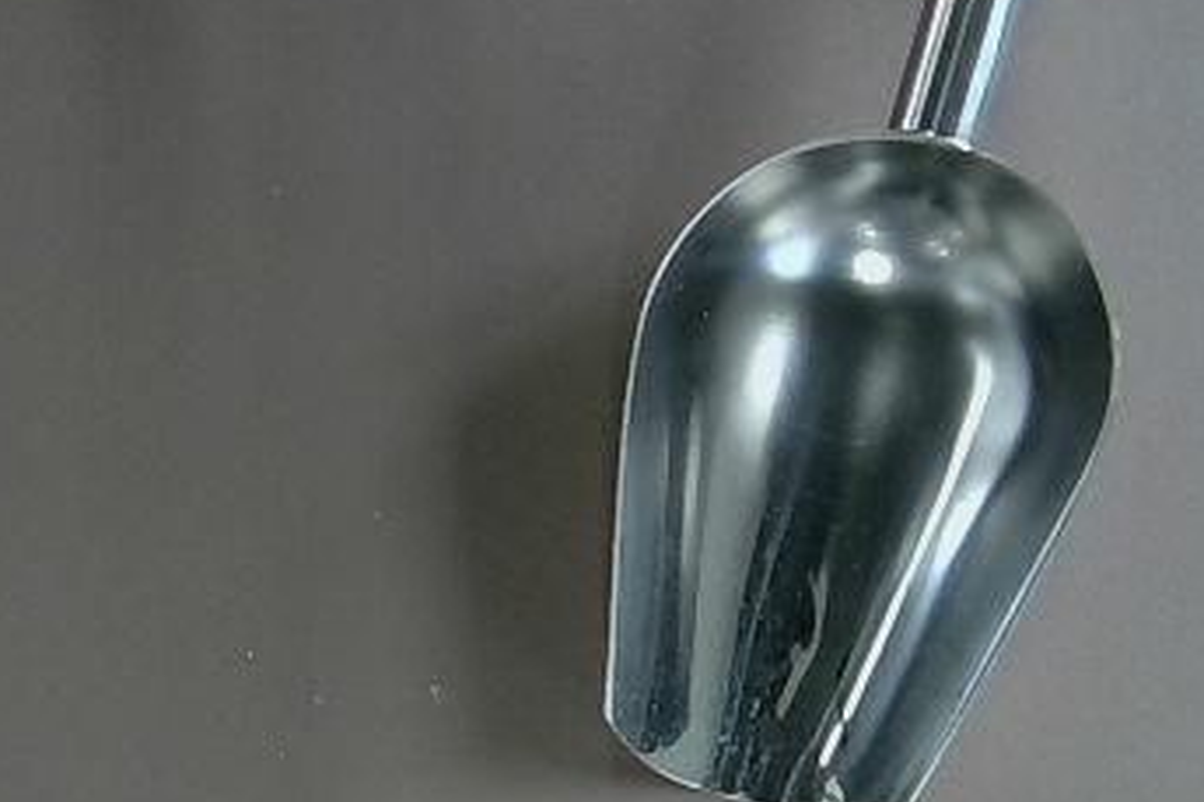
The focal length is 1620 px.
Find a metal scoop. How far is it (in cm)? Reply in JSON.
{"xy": [876, 334], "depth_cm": 34.7}
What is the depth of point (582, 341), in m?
0.371
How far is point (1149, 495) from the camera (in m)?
0.368
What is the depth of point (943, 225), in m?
0.336
